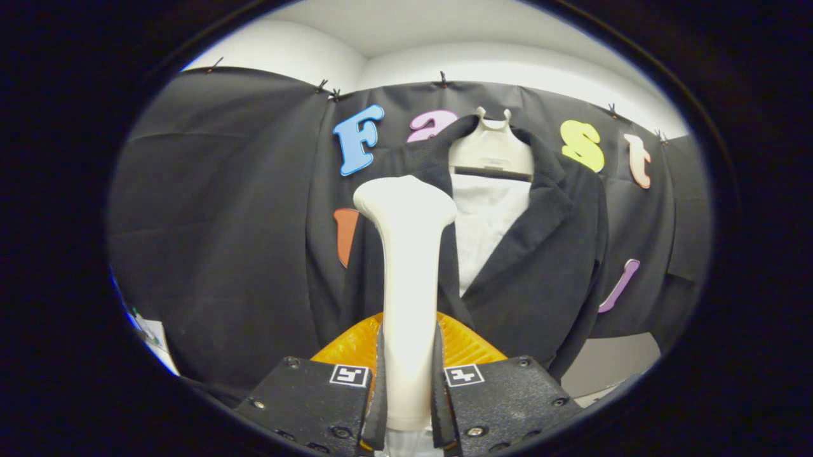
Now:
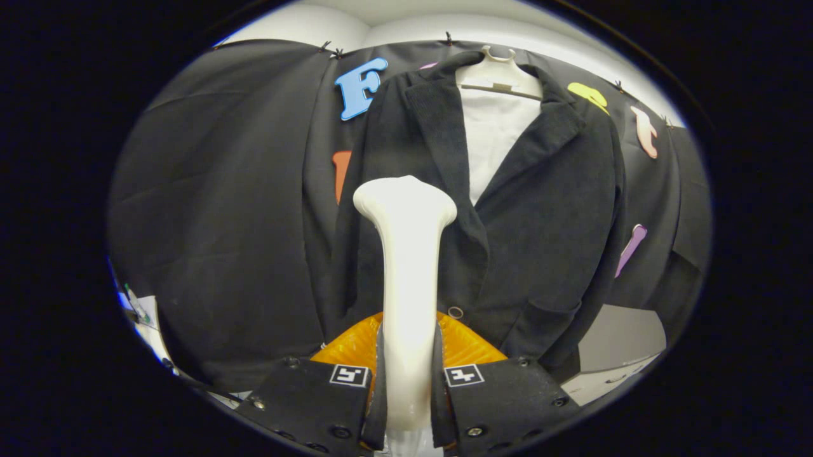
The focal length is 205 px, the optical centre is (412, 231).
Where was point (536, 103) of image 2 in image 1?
[525, 187]
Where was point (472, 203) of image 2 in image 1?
[460, 293]
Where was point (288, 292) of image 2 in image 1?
[294, 336]
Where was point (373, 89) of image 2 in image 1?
[371, 143]
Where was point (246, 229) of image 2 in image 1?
[253, 279]
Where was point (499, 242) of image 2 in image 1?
[482, 324]
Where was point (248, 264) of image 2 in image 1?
[256, 310]
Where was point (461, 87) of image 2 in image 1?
[453, 172]
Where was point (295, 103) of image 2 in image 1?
[296, 153]
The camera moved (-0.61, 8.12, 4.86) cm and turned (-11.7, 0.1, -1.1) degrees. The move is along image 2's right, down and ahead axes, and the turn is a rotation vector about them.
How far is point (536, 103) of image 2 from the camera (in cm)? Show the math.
Same point in image 1: (525, 187)
Lens distortion: too large to triangulate
Estimated depth ≈ 17.5 cm
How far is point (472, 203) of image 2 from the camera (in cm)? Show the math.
Same point in image 1: (460, 293)
Lens distortion: too large to triangulate
Estimated depth ≈ 22.8 cm
